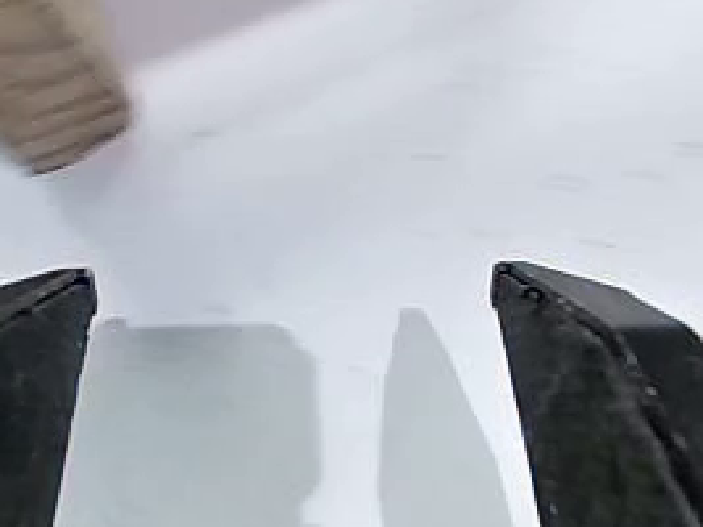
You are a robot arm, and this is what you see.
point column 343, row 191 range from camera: 14 cm
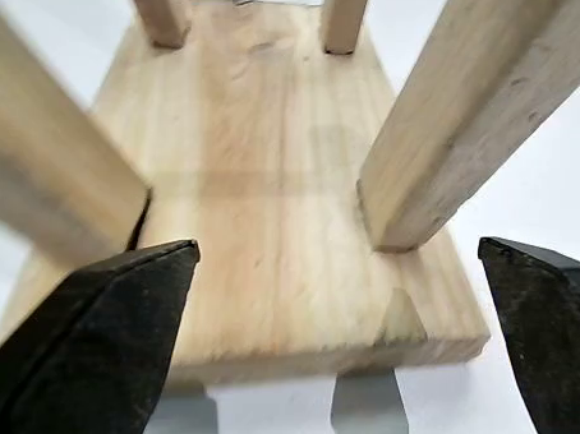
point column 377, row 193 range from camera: 13 cm
